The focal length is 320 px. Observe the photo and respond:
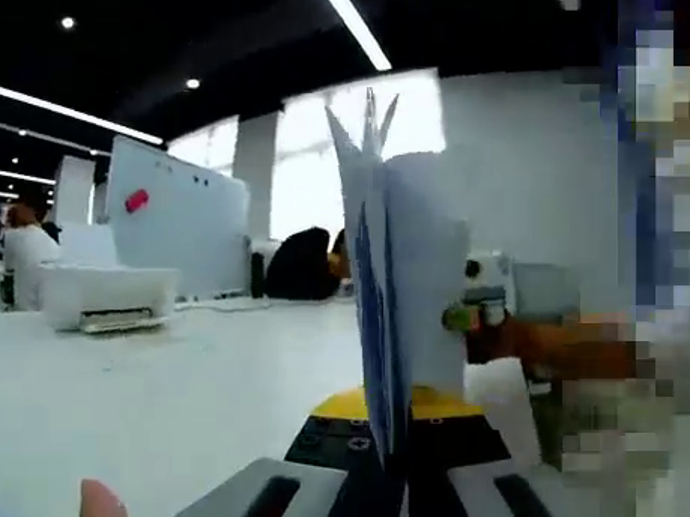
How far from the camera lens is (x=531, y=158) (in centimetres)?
204.0

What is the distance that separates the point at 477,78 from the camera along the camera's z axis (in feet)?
7.329

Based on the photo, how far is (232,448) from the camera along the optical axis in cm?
25.2

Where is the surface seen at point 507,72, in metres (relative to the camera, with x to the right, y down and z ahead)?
(1.351, -1.597, 2.117)

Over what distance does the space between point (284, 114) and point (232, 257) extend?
7.410 ft

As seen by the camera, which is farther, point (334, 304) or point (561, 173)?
point (561, 173)

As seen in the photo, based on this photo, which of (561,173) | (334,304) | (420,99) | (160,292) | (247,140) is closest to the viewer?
(160,292)

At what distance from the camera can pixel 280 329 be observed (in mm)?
814

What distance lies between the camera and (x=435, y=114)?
2.393m

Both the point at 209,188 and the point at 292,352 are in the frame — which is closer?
the point at 292,352

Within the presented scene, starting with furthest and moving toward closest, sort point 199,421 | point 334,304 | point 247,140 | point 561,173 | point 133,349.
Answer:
point 247,140, point 561,173, point 334,304, point 133,349, point 199,421

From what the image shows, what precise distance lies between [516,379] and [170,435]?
1.482 ft

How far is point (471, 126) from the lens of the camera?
7.400ft

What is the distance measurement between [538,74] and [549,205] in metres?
1.189

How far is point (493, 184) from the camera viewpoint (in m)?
2.175

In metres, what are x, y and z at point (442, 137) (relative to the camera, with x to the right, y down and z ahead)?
(0.780, -0.985, 2.360)

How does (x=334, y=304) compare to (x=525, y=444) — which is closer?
(x=525, y=444)

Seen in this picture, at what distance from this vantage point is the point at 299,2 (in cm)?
181.0

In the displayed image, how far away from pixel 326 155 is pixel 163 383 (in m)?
2.788

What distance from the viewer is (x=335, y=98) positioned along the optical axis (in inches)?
115.20

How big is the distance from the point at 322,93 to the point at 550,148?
2.286 m

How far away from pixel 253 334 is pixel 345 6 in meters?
1.991

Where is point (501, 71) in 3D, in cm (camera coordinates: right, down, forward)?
(130.3, -161.4, 213.7)
